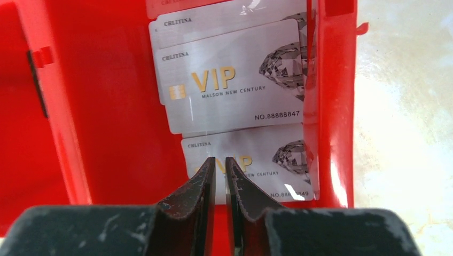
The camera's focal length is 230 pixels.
(1) Determine the length of the VIP card at 232,77. Tell me briefly.
Solution: 8.8 centimetres.
(2) How wide is the VIP card at 232,77, for grasping purposes? Tell me briefly.
Solution: It measures about 5.8 centimetres.
(3) What is the depth value of the VIP card at 232,77? Tell me briefly.
Solution: I'd estimate 13.7 centimetres.
